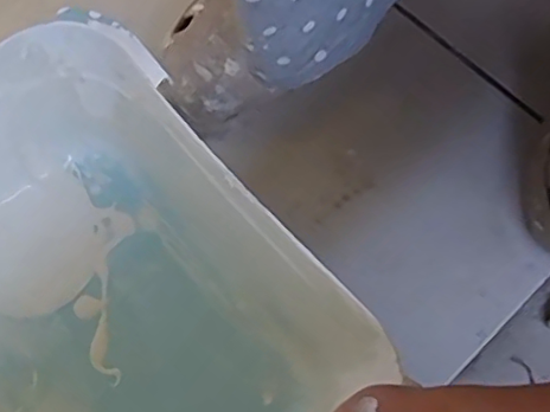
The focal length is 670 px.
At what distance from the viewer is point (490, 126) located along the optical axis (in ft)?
1.916

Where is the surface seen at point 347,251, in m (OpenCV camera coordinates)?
(0.053, 0.036, 0.526)

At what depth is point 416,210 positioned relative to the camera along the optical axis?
551 mm

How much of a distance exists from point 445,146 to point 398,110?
0.154 ft

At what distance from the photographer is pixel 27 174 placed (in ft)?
1.595

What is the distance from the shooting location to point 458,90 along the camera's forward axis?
0.589 meters

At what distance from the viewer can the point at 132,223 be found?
50.7cm

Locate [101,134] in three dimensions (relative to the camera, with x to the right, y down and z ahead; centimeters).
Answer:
(-13.1, -5.3, 49.4)

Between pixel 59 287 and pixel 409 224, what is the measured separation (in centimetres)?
27.5

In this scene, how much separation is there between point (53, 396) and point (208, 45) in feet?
0.932

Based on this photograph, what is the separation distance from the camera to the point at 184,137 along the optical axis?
1.279ft

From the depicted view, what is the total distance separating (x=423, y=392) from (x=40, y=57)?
299 millimetres

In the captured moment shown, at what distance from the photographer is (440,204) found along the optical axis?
55.7cm

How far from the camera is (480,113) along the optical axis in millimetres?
586

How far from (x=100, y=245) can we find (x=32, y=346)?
0.092 m

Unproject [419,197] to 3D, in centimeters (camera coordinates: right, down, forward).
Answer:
(11.0, -0.5, 55.5)

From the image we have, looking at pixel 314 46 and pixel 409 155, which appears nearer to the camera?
pixel 314 46

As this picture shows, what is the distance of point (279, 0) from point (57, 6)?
0.320 meters

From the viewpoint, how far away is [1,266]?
479 mm
